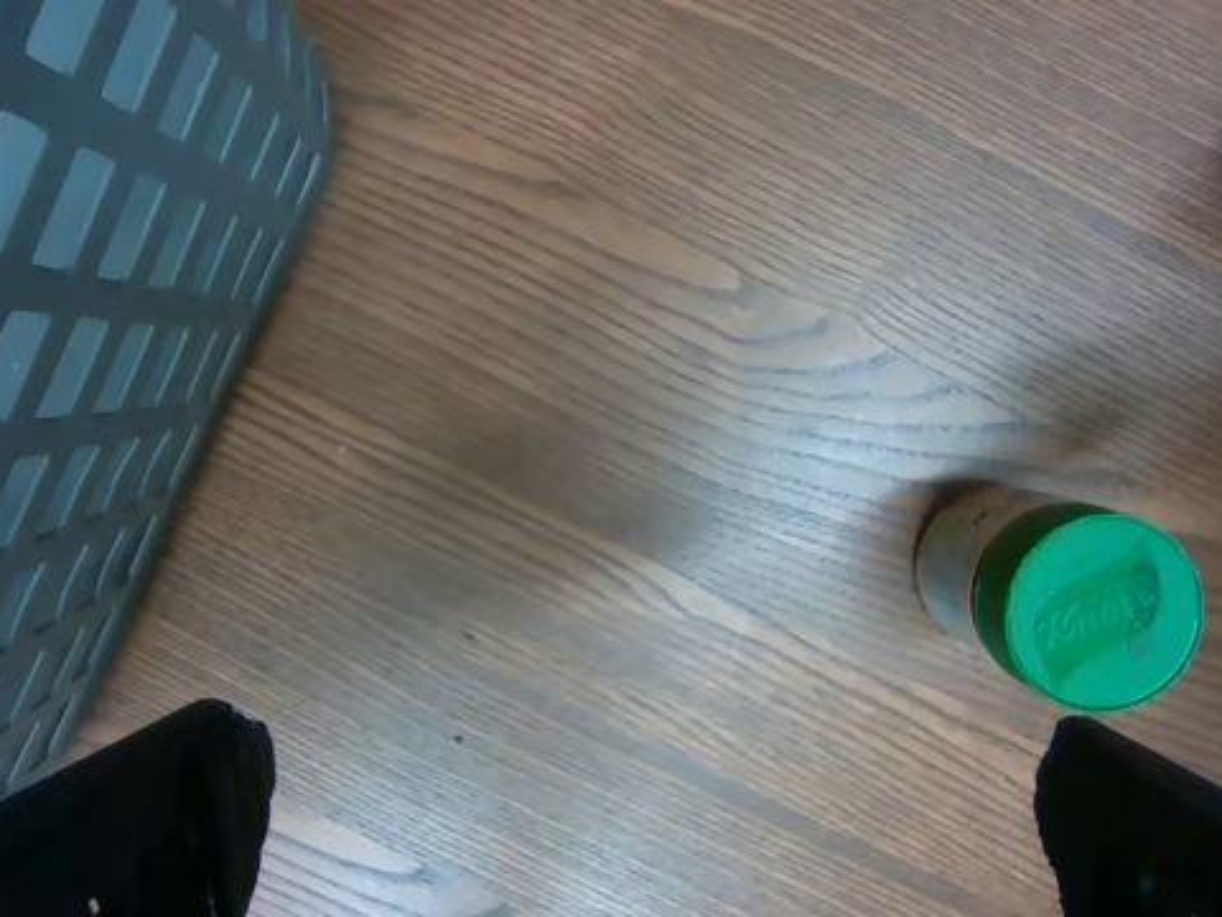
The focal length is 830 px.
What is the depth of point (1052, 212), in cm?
33.8
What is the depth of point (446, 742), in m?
0.349
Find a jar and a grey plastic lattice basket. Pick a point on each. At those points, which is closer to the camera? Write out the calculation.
Jar: at (1057, 582), depth: about 26.2 cm
Grey plastic lattice basket: at (77, 141), depth: about 16.6 cm
Compare the depths: 16.6 < 26.2
Answer: grey plastic lattice basket
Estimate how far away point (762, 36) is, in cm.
33.1
